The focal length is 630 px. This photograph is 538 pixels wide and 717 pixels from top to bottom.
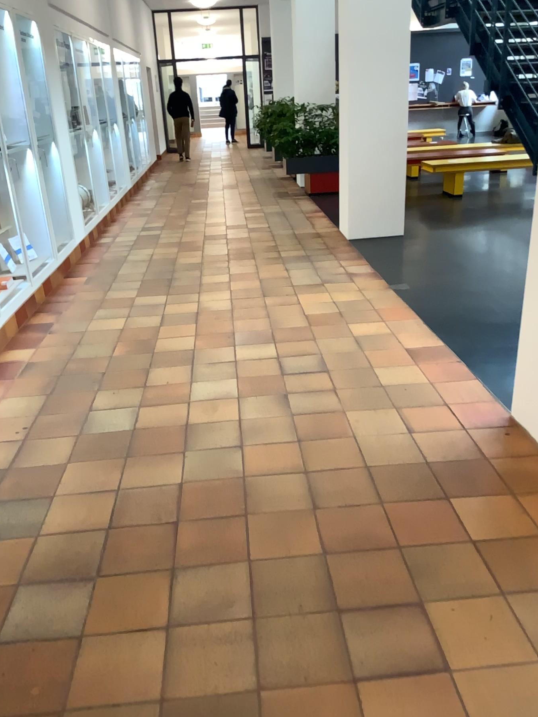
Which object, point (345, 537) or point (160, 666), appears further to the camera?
point (345, 537)

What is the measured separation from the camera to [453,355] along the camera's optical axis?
3.57m

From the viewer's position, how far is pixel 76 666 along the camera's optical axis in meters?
1.76

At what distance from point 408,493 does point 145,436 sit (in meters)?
1.21

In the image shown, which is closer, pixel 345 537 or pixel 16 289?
pixel 345 537

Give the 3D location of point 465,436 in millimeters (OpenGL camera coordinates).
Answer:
(858, -341, -2775)

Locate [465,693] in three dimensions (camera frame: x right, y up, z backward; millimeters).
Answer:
(496, -846, -1608)

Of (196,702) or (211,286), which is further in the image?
(211,286)

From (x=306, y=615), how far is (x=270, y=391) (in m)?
1.52

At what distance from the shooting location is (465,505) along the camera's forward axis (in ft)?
7.60

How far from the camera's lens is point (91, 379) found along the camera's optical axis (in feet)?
11.6

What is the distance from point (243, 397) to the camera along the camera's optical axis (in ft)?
10.6

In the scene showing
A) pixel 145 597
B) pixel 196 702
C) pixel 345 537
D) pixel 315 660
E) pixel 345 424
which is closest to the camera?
pixel 196 702

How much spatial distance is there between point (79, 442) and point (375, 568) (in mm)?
1503

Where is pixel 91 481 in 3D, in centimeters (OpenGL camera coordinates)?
(-72, -50, -259)

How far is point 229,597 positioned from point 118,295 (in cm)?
335

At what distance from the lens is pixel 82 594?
79.1 inches

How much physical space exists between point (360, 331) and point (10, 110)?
2.99 meters

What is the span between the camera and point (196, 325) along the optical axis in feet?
13.9

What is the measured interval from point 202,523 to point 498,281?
330 centimetres

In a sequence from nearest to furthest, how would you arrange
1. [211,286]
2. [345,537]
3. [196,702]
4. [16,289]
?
[196,702], [345,537], [16,289], [211,286]

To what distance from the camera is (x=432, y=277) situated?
15.9 ft

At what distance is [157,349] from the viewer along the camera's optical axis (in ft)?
12.7
